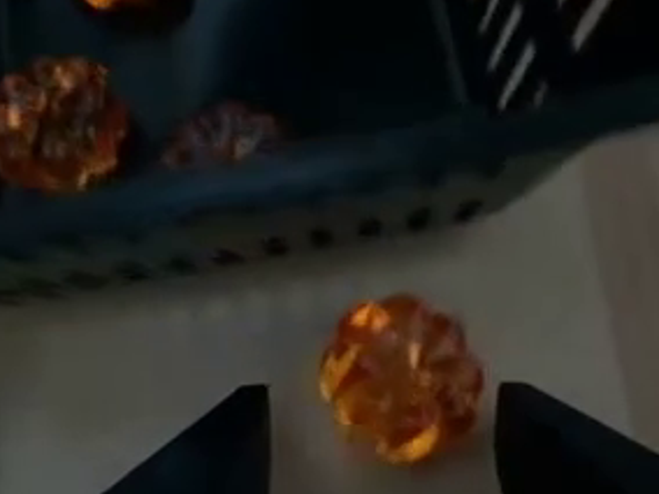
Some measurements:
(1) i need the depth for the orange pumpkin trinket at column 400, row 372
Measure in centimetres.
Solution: 10.5 cm
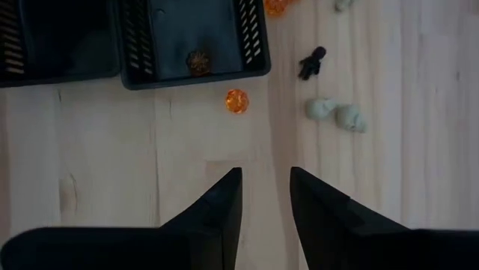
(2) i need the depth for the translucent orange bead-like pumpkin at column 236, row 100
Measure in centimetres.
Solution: 23.1 cm
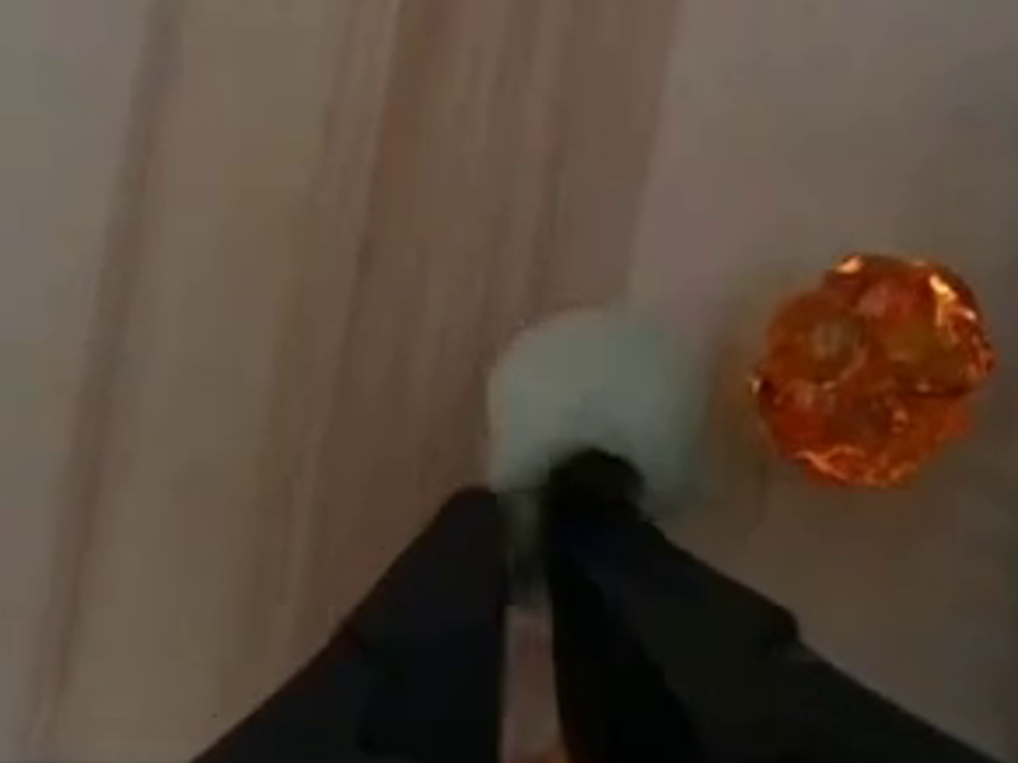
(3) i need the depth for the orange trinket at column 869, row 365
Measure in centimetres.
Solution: 10.5 cm
